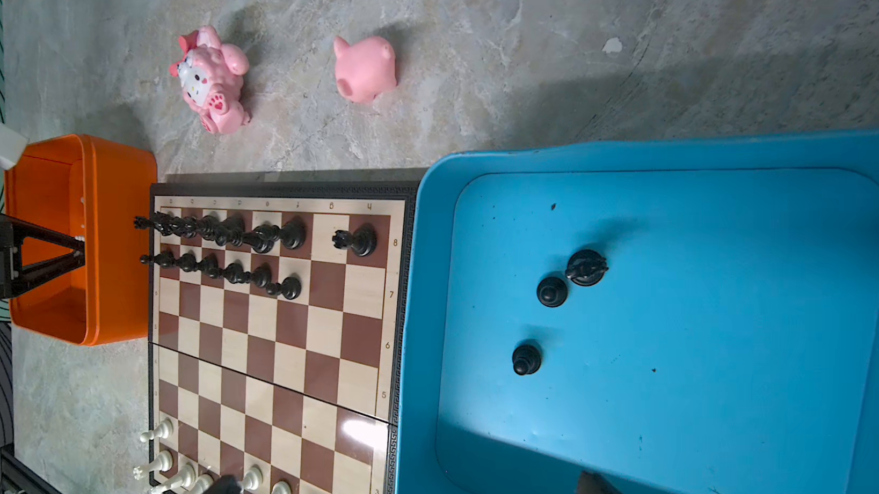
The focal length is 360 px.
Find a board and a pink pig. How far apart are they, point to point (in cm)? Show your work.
Board: at (276, 374), depth ≈ 28.0 cm
Pink pig: at (211, 68), depth ≈ 27.1 cm
Gap across the image ≈ 22.1 cm
Depth gap = 28.0 - 27.1 = 0.9 cm
Straight-line distance = sqrt(gap across the image^2 + depth gap^2) = sqrt(22.1^2 + 0.9^2) = 22.1 cm
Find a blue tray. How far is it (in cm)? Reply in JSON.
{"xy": [716, 385], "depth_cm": 16.9}
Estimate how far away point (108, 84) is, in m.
0.401
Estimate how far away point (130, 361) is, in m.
0.408
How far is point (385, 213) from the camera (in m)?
0.230
